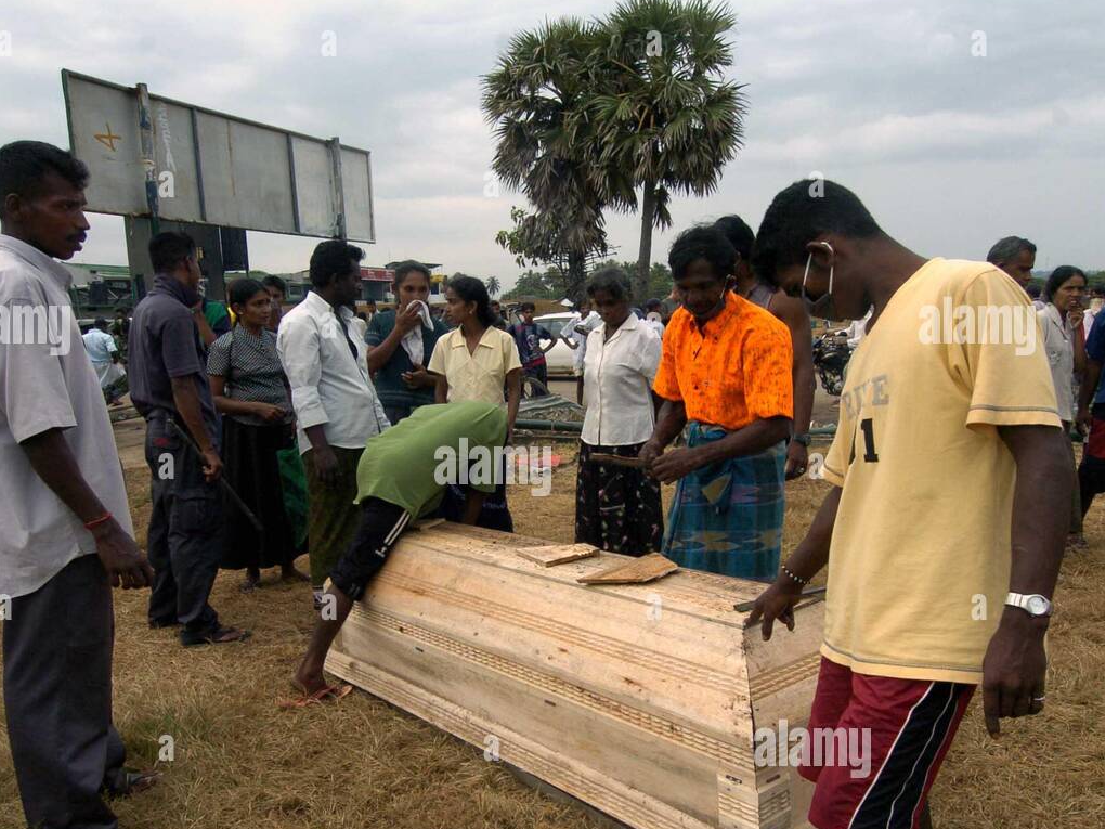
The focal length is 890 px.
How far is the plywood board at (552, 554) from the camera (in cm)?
318.7
